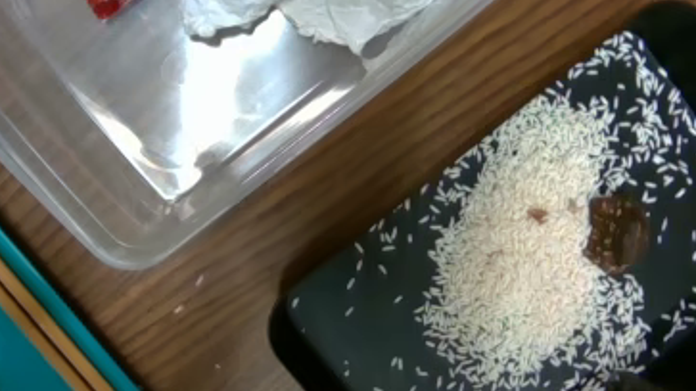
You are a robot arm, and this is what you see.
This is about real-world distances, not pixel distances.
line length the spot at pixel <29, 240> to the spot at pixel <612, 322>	32.9 cm
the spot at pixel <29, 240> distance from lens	32.5 cm
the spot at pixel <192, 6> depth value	29.1 cm
